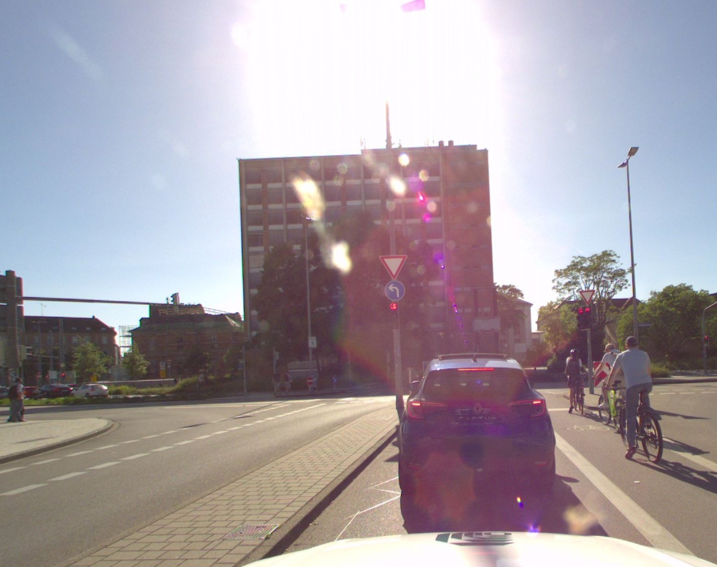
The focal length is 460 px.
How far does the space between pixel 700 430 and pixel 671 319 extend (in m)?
34.9

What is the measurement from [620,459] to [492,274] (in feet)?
245

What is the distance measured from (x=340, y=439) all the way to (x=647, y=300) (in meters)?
43.2

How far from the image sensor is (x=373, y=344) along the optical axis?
51355mm

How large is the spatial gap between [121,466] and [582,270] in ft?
231

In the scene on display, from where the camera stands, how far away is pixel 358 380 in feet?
173

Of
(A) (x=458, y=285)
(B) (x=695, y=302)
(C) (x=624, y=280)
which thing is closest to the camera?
(B) (x=695, y=302)

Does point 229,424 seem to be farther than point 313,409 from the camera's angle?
No

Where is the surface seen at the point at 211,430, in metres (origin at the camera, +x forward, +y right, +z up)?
(12.79, -3.66, -3.80)

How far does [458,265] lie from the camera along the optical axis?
3126 inches

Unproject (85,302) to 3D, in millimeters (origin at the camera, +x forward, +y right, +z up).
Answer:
(25856, -12465, -1171)

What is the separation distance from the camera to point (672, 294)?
4092cm

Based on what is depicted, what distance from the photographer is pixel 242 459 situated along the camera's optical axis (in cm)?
784

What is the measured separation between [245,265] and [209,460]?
8085cm

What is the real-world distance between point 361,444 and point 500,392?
3757 mm

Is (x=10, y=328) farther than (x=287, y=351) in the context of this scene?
No

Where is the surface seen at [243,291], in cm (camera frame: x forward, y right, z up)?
(8677, -1861, -176)

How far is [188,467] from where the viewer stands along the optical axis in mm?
7586

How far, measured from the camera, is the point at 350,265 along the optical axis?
53366 millimetres

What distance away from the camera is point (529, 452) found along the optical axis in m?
4.43

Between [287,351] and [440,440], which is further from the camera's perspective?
[287,351]

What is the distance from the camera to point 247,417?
1594 cm

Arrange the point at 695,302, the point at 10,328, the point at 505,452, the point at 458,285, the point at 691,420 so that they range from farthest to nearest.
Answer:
the point at 458,285
the point at 695,302
the point at 10,328
the point at 691,420
the point at 505,452
